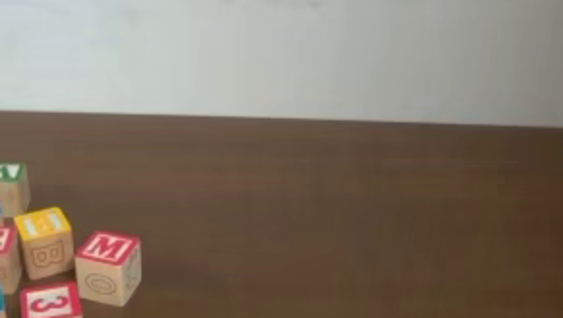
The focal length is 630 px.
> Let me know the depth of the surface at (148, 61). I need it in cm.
60.6 centimetres
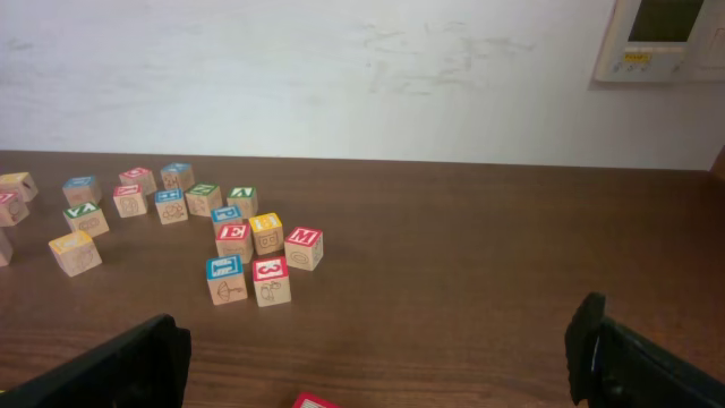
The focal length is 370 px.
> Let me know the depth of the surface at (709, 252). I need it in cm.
42.0 centimetres
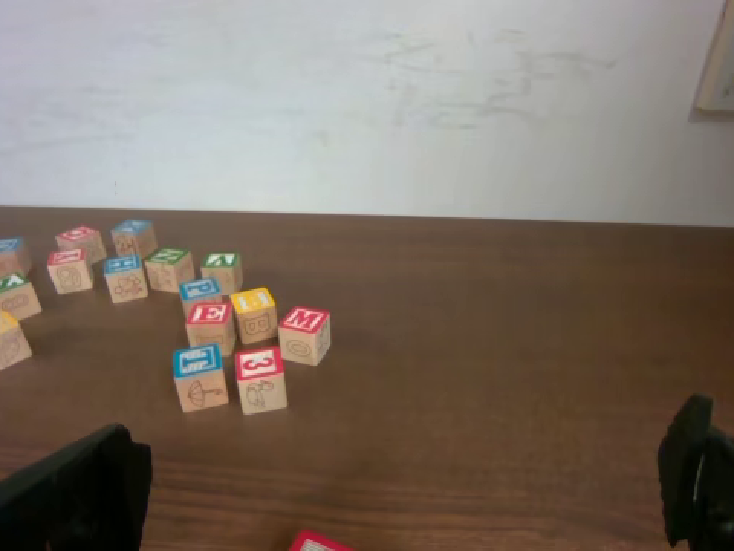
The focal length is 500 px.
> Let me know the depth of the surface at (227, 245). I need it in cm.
55.8 centimetres
